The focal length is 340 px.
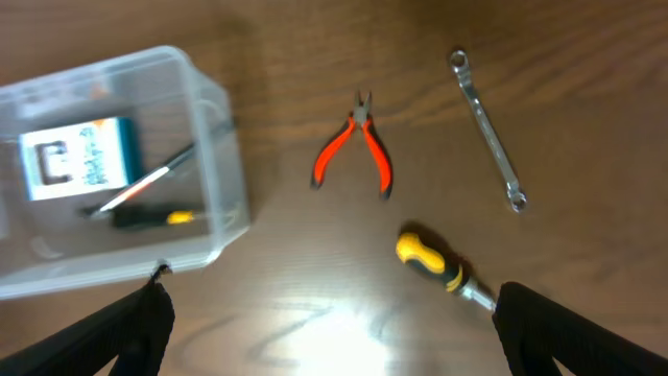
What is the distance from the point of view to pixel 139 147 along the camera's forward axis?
389mm

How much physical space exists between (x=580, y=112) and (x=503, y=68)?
83 millimetres

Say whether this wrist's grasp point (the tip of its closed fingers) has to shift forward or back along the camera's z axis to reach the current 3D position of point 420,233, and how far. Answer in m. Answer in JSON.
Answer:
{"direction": "forward", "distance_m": 0.253}

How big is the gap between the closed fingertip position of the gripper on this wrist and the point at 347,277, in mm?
274

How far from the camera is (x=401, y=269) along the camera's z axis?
0.352 meters

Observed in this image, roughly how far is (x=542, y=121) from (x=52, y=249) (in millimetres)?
574

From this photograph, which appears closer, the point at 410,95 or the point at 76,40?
the point at 410,95

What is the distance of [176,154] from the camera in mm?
381

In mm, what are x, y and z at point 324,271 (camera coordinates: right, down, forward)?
(-7, 91, 365)

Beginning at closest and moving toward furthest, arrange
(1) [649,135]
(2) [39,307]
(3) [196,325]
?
(1) [649,135]
(3) [196,325]
(2) [39,307]

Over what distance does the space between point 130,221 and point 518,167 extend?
1.401 ft

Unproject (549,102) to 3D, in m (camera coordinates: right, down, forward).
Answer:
(0.211, -0.081, 0.324)

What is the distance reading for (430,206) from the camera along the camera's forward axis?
1.132 ft

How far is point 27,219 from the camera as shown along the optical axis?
0.418 metres

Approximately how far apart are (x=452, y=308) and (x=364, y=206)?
138 millimetres

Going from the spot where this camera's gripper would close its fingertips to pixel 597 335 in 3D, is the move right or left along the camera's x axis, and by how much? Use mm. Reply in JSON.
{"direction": "right", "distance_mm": 51}

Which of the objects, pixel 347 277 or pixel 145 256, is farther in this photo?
pixel 145 256

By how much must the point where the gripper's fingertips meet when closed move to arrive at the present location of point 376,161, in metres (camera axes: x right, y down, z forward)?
(0.047, -0.061, 0.256)

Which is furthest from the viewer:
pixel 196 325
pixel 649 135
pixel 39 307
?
pixel 39 307

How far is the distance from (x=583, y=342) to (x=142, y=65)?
327 millimetres

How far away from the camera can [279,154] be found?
367mm

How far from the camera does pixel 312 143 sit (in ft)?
1.183

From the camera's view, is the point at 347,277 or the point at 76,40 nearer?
the point at 347,277

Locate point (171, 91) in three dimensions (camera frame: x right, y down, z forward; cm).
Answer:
(-17.9, -10.7, 37.9)

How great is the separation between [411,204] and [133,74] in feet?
0.960

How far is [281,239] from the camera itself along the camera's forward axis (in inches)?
14.59

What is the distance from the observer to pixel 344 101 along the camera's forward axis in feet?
1.159
